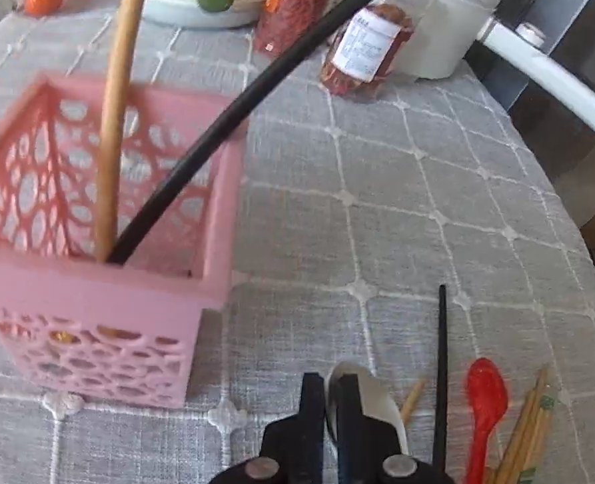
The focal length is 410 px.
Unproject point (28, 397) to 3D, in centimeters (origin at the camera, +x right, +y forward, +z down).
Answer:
(-11.3, 13.4, 6.0)

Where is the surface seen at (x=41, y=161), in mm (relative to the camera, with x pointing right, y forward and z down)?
(-88, 119, -30)

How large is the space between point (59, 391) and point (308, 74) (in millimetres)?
317

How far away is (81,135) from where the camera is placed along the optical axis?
0.411 feet

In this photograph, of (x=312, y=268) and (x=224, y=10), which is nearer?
(x=312, y=268)

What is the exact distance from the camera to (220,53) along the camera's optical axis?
0.332 m

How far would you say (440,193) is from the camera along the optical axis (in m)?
0.298

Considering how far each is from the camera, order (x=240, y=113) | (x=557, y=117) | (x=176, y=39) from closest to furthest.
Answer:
(x=240, y=113) → (x=176, y=39) → (x=557, y=117)

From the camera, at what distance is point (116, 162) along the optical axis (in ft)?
0.381

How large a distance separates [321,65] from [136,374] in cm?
33.1

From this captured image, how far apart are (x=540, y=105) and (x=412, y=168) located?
0.447 metres

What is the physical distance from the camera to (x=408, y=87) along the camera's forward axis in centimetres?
39.4

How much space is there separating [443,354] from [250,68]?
270mm

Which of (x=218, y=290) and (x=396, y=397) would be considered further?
(x=396, y=397)

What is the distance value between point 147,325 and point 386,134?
27.7 centimetres

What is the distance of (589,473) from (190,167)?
10.76 inches

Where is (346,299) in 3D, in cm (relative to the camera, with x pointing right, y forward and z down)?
(2.5, 21.2, 3.0)

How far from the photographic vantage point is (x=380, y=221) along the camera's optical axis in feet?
0.848

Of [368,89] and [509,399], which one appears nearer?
[509,399]

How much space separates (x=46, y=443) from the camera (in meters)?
0.126

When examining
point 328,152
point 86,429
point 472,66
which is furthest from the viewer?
point 472,66

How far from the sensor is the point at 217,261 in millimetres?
86

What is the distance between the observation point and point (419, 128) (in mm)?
349
